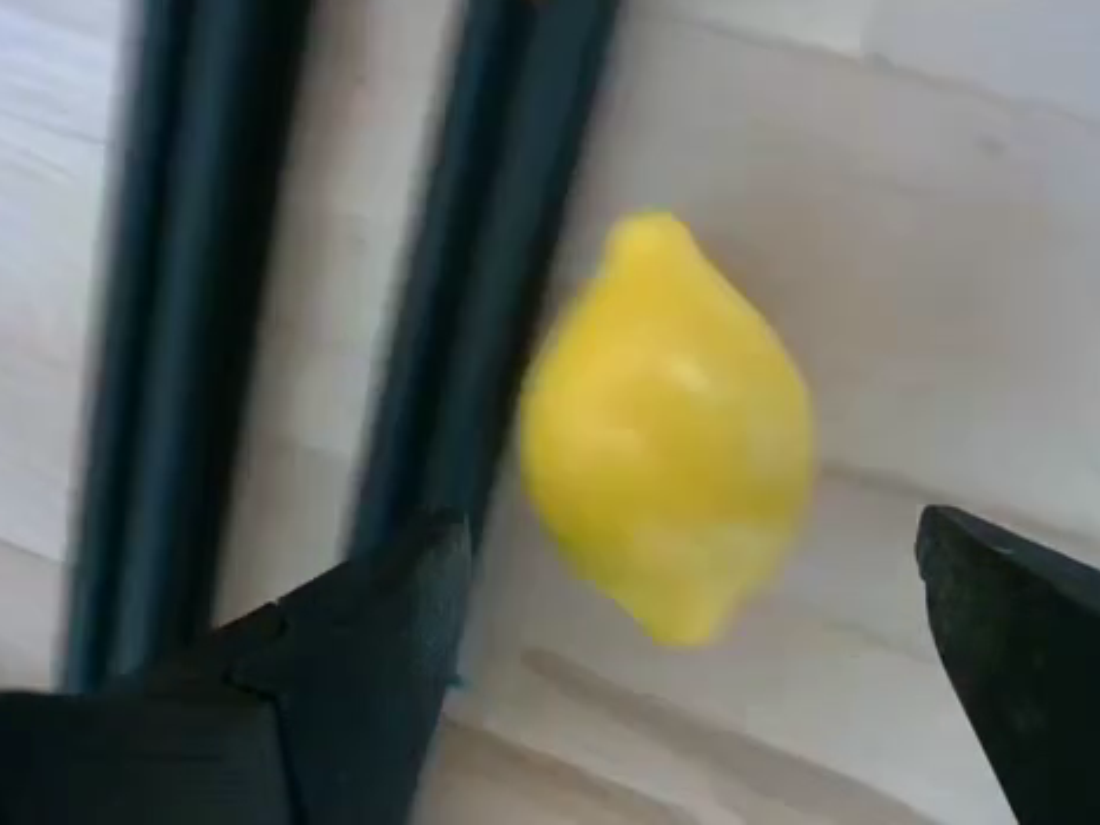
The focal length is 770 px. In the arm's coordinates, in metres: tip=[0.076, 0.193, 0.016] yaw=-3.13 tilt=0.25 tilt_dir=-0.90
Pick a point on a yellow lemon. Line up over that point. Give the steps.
Yellow lemon: pixel (665, 425)
Where the gripper would land: (673, 540)
Gap right in the picture ≈ 0.000 m
Gap up in the picture ≈ 0.018 m
Picture right, in the arm's axes = (cos(yaw), sin(yaw)) = (cos(-3.13), sin(-3.13)) = (-1.000, -0.012)
Picture up, in the arm's axes = (-sin(yaw), cos(yaw)) = (0.012, -1.000)
Move = gap right × picture right + gap up × picture up = 0.000 × (-1.000, -0.012) + 0.018 × (0.012, -1.000) = (0.000, -0.018) m
Goal = tip + move = (0.076, 0.193) + (0.000, -0.018) = (0.076, 0.175) m
Length of the move = √(0.000² + (-0.018)²) = 0.018 m
Already lined up (within 0.02 m)? 0.018 < 0.02, so yes
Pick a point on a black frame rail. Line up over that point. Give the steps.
Black frame rail: pixel (196, 331)
Where the gripper would land: (673, 540)
Gap right in the picture ≈ -0.088 m
Gap up in the picture ≈ 0.029 m
Picture right, in the arm's axes = (cos(yaw), sin(yaw)) = (cos(-3.13), sin(-3.13)) = (-1.000, -0.012)
Picture up, in the arm's axes = (-sin(yaw), cos(yaw)) = (0.012, -1.000)
Move = gap right × picture right + gap up × picture up = -0.088 × (-1.000, -0.012) + 0.029 × (0.012, -1.000) = (0.088, -0.028) m
Goal = tip + move = (0.076, 0.193) + (0.088, -0.028) = (0.164, 0.165) m
Length of the move = √(0.088² + (-0.028)²) = 0.092 m
Already lined up (within 0.02 m)? 0.092 ≥ 0.02, so no
